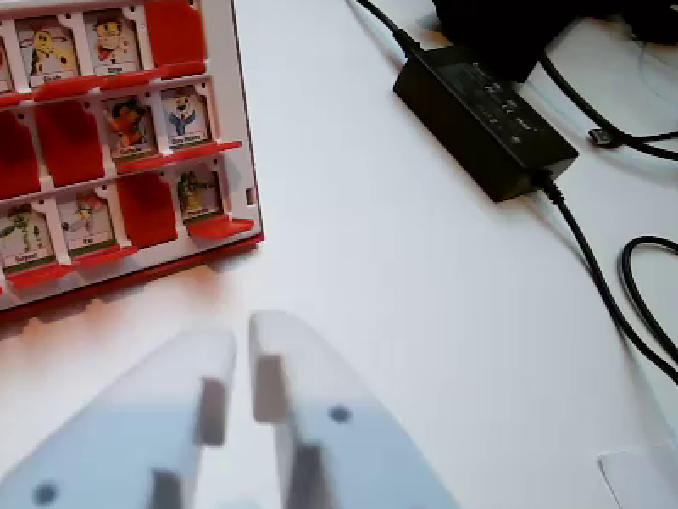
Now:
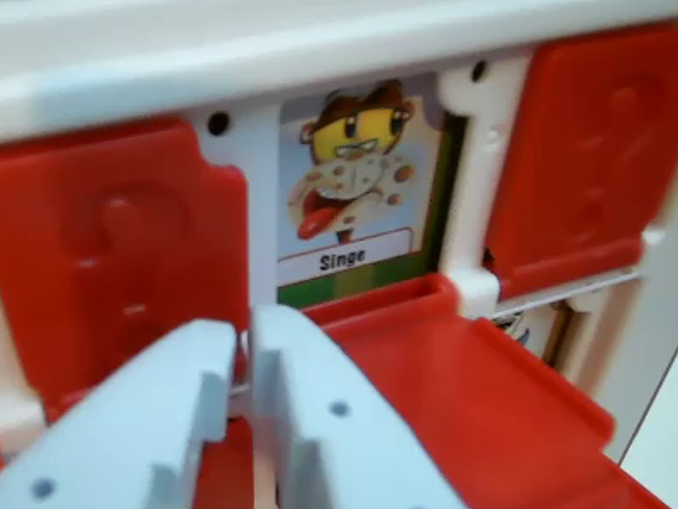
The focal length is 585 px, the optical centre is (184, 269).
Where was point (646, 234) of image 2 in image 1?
[204, 61]
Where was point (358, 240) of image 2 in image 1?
[117, 62]
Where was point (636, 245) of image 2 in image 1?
[203, 64]
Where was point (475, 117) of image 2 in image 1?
[135, 21]
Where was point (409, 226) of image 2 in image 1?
[132, 60]
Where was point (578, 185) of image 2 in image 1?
[171, 40]
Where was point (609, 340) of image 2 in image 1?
[214, 104]
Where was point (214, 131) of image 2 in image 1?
[67, 18]
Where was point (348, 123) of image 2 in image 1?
[104, 24]
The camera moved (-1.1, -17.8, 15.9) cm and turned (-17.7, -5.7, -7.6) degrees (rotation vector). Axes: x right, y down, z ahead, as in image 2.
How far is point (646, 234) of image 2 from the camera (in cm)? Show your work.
In image 1: (204, 61)
Lens distortion: small
With the camera's turn undone = (204, 61) rotated by (17.7, 5.7, 7.6) degrees = (319, -170)
Parallax in y = -170 - 234 = -404 px
Pixels from centre = -170 - 269 = -439 px
Depth = (focal length * move down - pixels from centre * move ahead) / parallax = (585 * (-17.8) - (-439) * 15.9) / (-404) = (-10413 - (-6980.1)) / (-404) = -3432.9 / (-404) = 8.5 cm
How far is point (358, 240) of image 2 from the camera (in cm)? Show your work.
In image 1: (117, 62)
Lens distortion: small
With the camera's turn undone = (117, 62) rotated by (17.7, 5.7, 7.6) degrees = (215, -178)
Parallax in y = -178 - 240 = -418 px
Pixels from centre = -178 - 269 = -447 px
Depth = (focal length * move down - pixels from centre * move ahead) / parallax = (585 * (-17.8) - (-447) * 15.9) / (-418) = (-10413 - (-7107.3)) / (-418) = -3305.7 / (-418) = 7.9 cm
